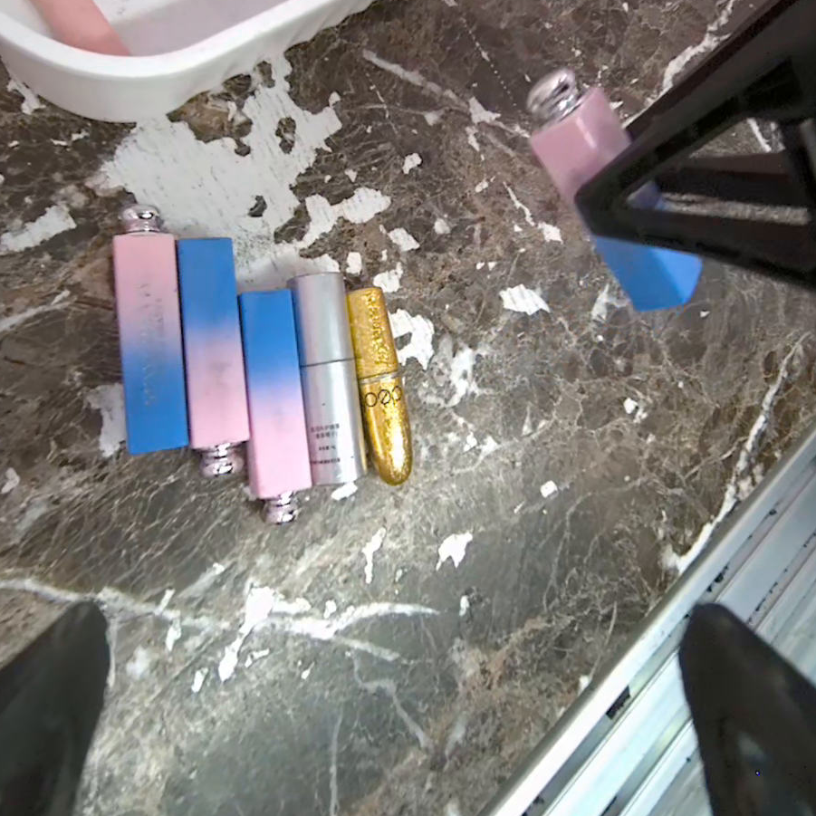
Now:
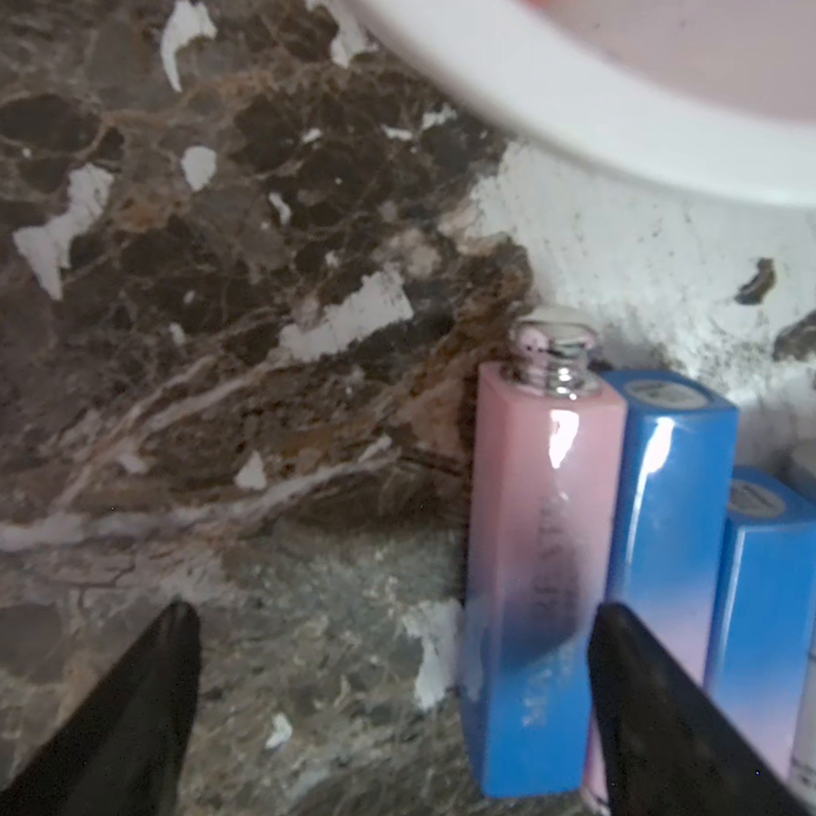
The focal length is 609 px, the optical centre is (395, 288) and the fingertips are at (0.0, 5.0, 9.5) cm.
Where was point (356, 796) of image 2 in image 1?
[67, 524]
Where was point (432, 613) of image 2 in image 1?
[105, 393]
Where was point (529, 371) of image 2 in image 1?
[129, 229]
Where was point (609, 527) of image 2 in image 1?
[176, 294]
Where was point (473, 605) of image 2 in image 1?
[124, 375]
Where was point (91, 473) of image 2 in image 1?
out of view
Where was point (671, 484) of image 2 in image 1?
[202, 270]
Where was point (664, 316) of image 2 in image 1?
[212, 223]
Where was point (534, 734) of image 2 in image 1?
[153, 408]
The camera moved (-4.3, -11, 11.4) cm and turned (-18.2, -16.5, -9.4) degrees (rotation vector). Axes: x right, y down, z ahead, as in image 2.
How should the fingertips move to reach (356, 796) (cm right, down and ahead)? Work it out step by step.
Match in image 1: (67, 524)
Lens distortion: small
With the camera's turn undone = (67, 524) rotated by (18.2, 16.5, 9.4) degrees = (265, 273)
Shift in y = 273 - 796 = -523 px
Pixels from centre = 273 - 288 = -15 px
Depth = (focal length * move down - pixels from centre * move ahead) / shift = (609 * (-11) - (-15) * 11.4) / (-523) = (-6699 - (-171)) / (-523) = -6528 / (-523) = 12.5 cm
Right of the camera ~ -0.8 cm
Down from the camera ~ 9.8 cm
From the fingertips = (right, down, depth) - fingertips = (-0.8, 9.8, 12.5) - (0.0, 5.0, 9.5) = (-0.8, 4.8, 3.0) cm
Would the fingertips close on that exact spot? no
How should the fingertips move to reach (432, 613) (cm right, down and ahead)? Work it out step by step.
Match in image 1: (105, 393)
Lens distortion: small
With the camera's turn undone = (105, 393) rotated by (18.2, 16.5, 9.4) degrees = (302, 165)
Shift in y = 165 - 613 = -448 px
Pixels from centre = 165 - 288 = -123 px
Depth = (focal length * move down - pixels from centre * move ahead) / shift = (609 * (-11) - (-123) * 11.4) / (-448) = (-6699 - (-1402.2)) / (-448) = -5296.8 / (-448) = 11.8 cm
Right of the camera ~ 0.7 cm
Down from the camera ~ 5.9 cm
From the fingertips = (right, down, depth) - fingertips = (0.7, 5.9, 11.8) - (0.0, 5.0, 9.5) = (0.7, 0.9, 2.3) cm
Would the fingertips close on that exact spot? no
